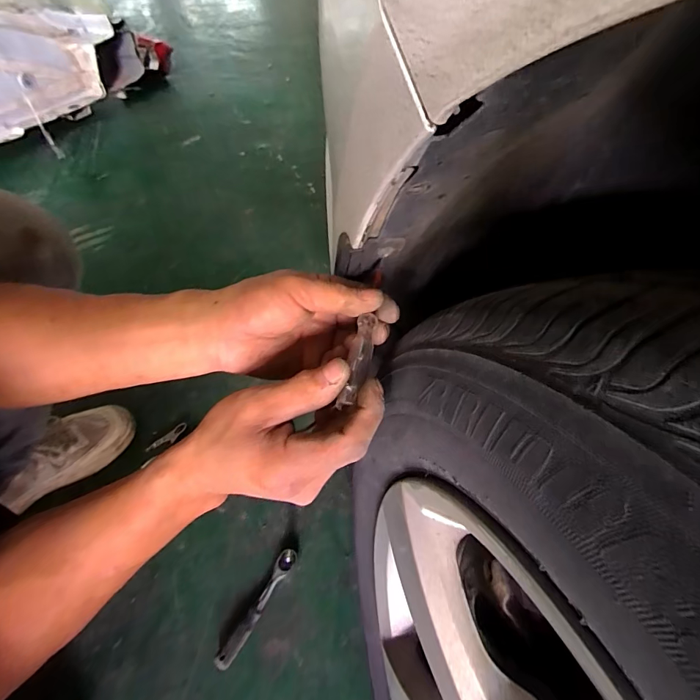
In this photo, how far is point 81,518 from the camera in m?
0.27

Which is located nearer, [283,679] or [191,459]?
[191,459]

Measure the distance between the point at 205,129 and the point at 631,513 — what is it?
62.65 inches

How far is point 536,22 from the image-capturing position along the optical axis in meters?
0.09

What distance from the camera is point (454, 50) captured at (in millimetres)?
117

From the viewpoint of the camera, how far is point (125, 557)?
0.898ft

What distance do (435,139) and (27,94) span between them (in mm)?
1466

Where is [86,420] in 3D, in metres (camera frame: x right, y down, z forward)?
(-0.412, 0.110, 0.643)

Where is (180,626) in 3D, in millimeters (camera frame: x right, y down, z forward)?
(-215, 350, 521)

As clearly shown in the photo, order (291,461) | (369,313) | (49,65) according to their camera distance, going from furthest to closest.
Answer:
(49,65), (369,313), (291,461)

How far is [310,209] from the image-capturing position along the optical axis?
3.698 feet

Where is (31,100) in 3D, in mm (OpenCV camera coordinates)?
(-888, -697, 1148)

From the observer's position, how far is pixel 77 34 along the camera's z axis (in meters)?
1.22

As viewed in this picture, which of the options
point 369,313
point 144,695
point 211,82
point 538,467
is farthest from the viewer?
point 211,82

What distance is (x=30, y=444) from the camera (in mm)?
521

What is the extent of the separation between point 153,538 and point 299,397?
0.14 m

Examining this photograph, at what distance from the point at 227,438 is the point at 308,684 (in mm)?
429

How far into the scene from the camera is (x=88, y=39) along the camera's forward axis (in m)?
1.18

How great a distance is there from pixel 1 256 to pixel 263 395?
271mm

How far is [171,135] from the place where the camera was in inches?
52.94

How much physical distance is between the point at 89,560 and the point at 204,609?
32.9 centimetres

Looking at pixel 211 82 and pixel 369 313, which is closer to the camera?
pixel 369 313

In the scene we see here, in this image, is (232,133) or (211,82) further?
(211,82)
